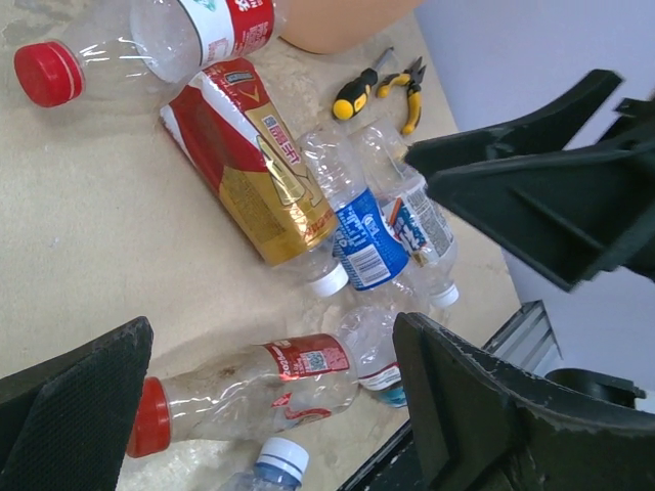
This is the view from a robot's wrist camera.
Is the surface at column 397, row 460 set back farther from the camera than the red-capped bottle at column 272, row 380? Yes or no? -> yes
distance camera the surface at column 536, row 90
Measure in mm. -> 656 millimeters
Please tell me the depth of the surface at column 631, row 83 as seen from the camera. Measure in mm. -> 585 millimeters
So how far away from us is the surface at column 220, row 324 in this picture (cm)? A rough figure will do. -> 31 centimeters
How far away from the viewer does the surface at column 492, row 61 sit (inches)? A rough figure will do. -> 27 inches
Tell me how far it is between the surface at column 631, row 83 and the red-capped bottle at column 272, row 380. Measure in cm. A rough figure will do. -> 60 centimeters
